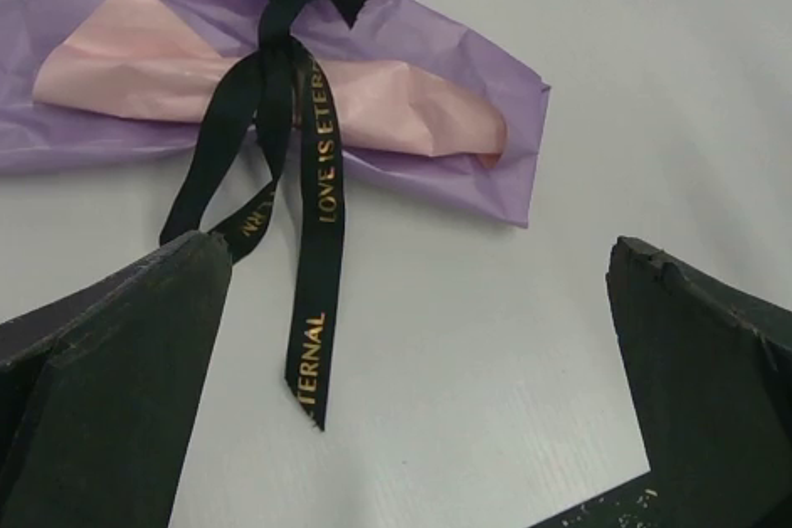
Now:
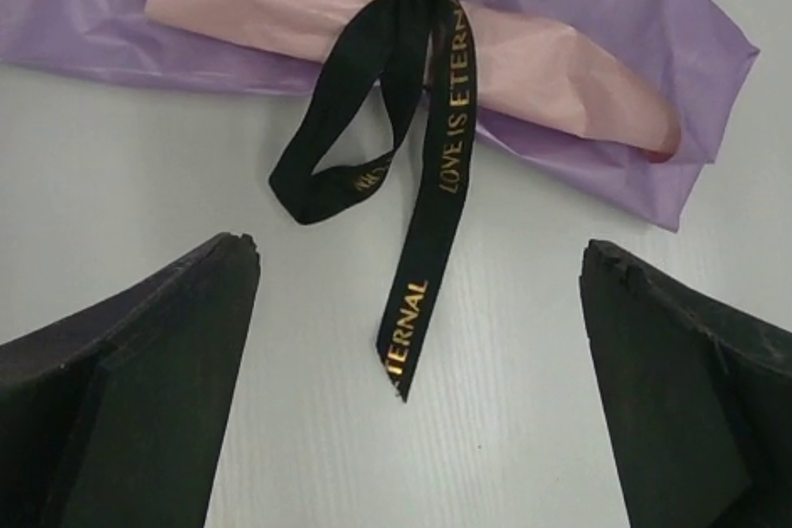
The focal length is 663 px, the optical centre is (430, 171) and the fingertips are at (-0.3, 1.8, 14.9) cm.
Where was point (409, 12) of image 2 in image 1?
[272, 63]
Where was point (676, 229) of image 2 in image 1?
[527, 225]
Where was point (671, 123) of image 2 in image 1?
[497, 122]
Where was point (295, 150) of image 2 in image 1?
[183, 201]
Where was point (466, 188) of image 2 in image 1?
[343, 215]
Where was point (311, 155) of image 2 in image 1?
[198, 203]
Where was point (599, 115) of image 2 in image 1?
[440, 132]
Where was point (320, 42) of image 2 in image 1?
[197, 101]
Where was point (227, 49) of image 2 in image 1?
[111, 123]
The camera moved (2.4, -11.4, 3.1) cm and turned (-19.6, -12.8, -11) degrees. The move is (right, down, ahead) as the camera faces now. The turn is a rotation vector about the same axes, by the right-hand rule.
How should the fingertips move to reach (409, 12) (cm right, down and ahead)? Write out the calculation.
Same point in image 1: (272, 63)
Lens distortion: small
With the camera's turn undone = (272, 63) rotated by (19.6, 12.8, 11) degrees = (462, -205)
Shift in y = -205 − 12 = -217 px
Pixels from centre = -205 − 171 = -376 px
Depth = (focal length × move down − pixels from centre × move ahead) / shift = (663 × (-11.4) − (-376) × 3.1) / (-217) = (-7558.2 − (-1165.6)) / (-217) = -6392.6 / (-217) = 29.5 cm
Right of the camera = (x − centre x) × depth / focal length = (409 − 430) × 29.5 / 663 = -0.9 cm
Down from the camera = (y − centre y) × depth / focal length = (12 − 171) × 29.5 / 663 = -7.1 cm
Offset = (right, down, depth) − fingertips = (-0.9, -7.1, 29.5) − (-0.3, 1.8, 14.9) = (-0.6, -8.9, 14.6) cm
Between the fingers? no
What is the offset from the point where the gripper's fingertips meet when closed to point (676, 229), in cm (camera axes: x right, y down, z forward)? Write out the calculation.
Same point in image 1: (527, 225)
Lens distortion: small
With the camera's turn undone = (527, 225) rotated by (19.6, 12.8, 11) degrees = (701, 26)
Shift in y = 26 − 229 = -203 px
Pixels from centre = 26 − 171 = -145 px
Depth = (focal length × move down − pixels from centre × move ahead) / shift = (663 × (-11.4) − (-145) × 3.1) / (-203) = (-7558.2 − (-449.5)) / (-203) = -7108.7 / (-203) = 35.0 cm
Right of the camera = (x − centre x) × depth / focal length = (676 − 430) × 35.0 / 663 = 13.0 cm
Down from the camera = (y − centre y) × depth / focal length = (229 − 171) × 35.0 / 663 = 3.1 cm
Offset = (right, down, depth) − fingertips = (13.0, 3.1, 35.0) − (-0.3, 1.8, 14.9) = (13.3, 1.3, 20.1) cm
Between the fingers? no
